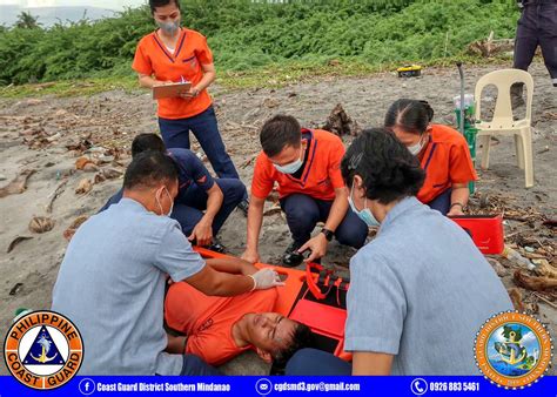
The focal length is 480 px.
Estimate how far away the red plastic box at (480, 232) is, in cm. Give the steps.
Edge pixels: (450, 218), (502, 218)
Actual size ≈ 28.7 cm
Apparent size = 502 − 450 = 52 px
Depth = focal length × actual size ÷ apparent size = 480 × 28.7 ÷ 52 = 264.9 cm
